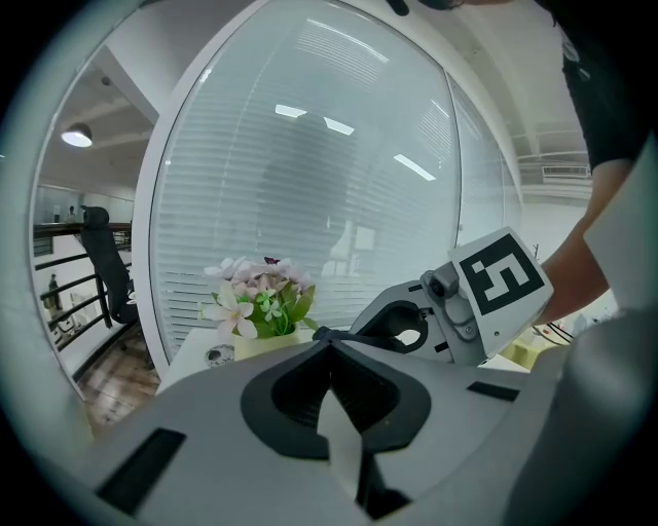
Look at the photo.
The camera sees the spot at pixel 393,217 at a depth of 463 mm.
The spot at pixel 277,304 has a depth from the camera of 200 mm.
The distance from the camera to the spot at pixel 263,232 is 341 mm.
From where the picture was taken, the spot at pixel 398,191 is about 453 mm away.
The spot at pixel 388,212 appears at a camera distance of 453 mm.
From the lens, the spot at pixel 394,230 is about 474 mm away.
Measured in 3D, the distance from the spot at pixel 388,212 to the spot at pixel 277,304 is 419 mm.
The spot at pixel 467,298 appears at a camera distance of 105 mm.
